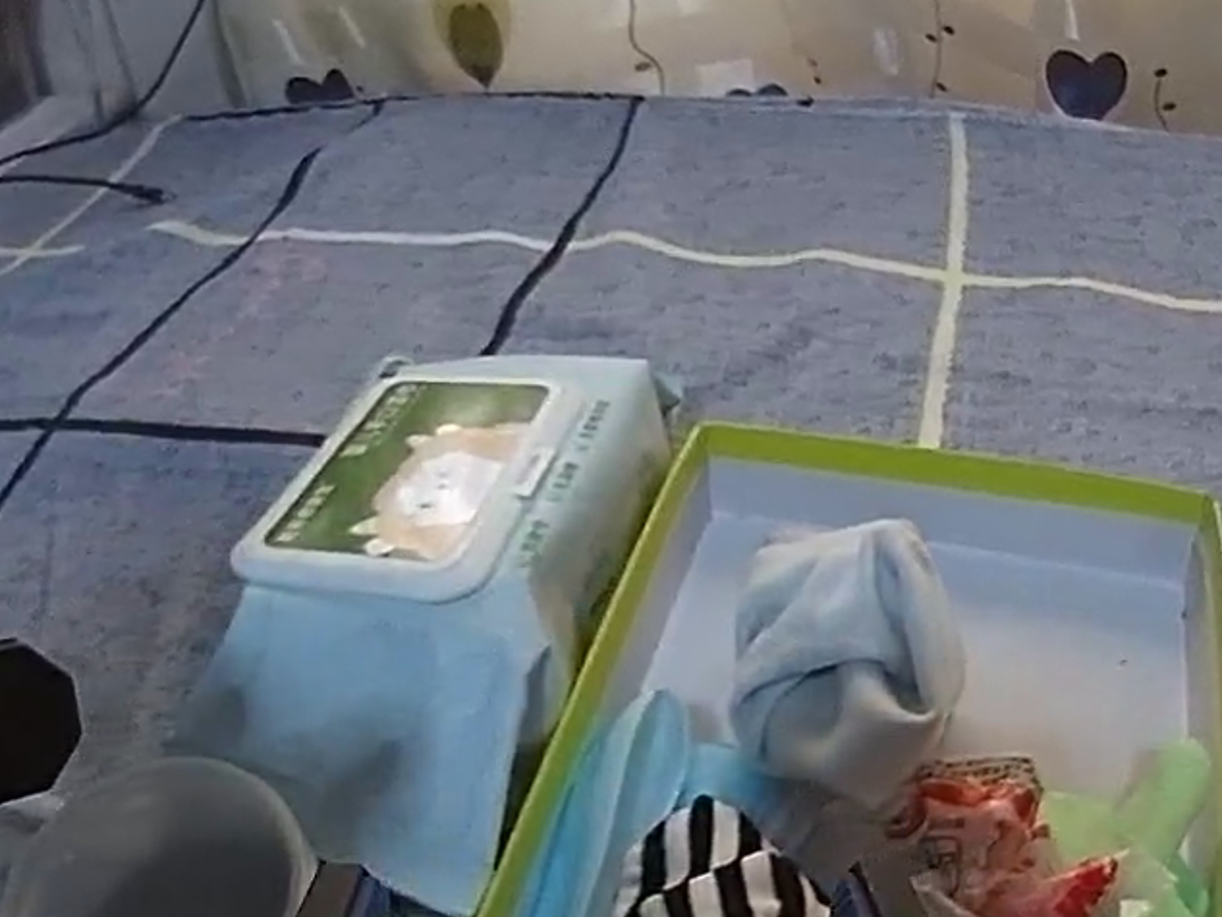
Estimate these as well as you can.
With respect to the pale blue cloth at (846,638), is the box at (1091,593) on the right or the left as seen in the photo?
right

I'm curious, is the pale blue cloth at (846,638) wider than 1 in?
yes

